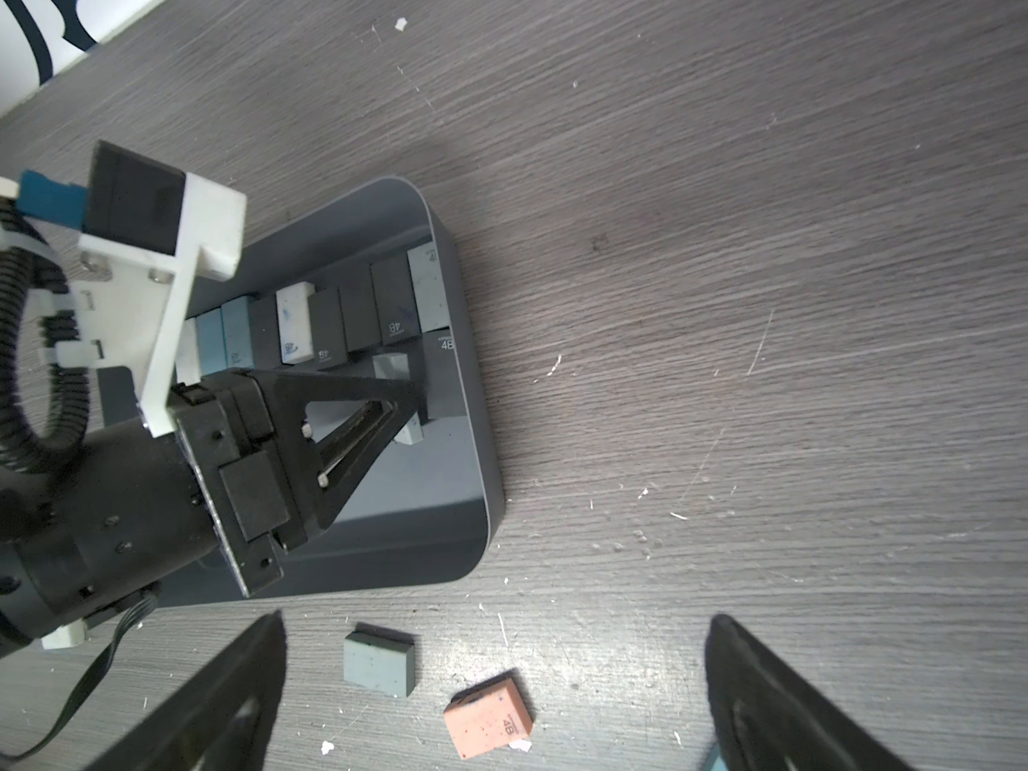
[request] In camera terms, the target is the salmon eraser at (487, 718): what left/right, up/down and forward/back move should the grey-green eraser at (376, 660) make to get there?
1. left: 6.8 centimeters, down: 1.3 centimeters, back: 2.7 centimeters
2. right: 6.8 centimeters, down: 1.3 centimeters, back: 2.7 centimeters
[reply] 2. right: 6.8 centimeters, down: 1.3 centimeters, back: 2.7 centimeters
[request] Please say whether the grey-green eraser at (376, 660) is too wide for gripper fingers that open to 5 centimeters.
1. No
2. Yes
[reply] 1. No
